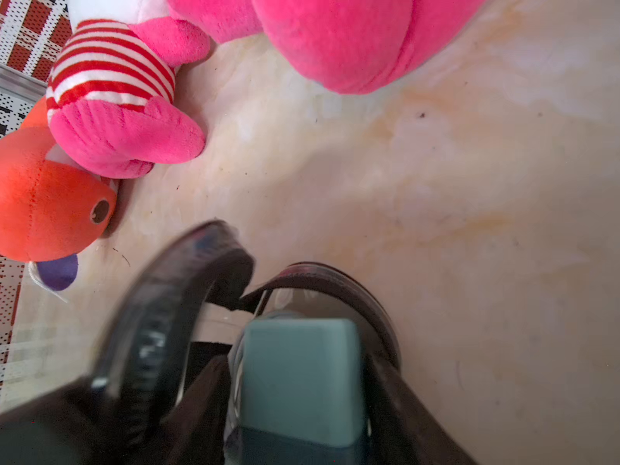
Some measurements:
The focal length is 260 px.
### How far forward is the orange plush at (37, 205), measured from the fingertips along where the gripper points? Use a full sentence.
Counting only the direction the gripper points, the orange plush at (37, 205) is ahead of the jaw tips by 119 mm.

### how much sideways and how much vertical for the gripper to target the orange plush at (37, 205)
Use a full sentence.
Centering the claw on the orange plush at (37, 205) means moving it 196 mm left and 14 mm up.

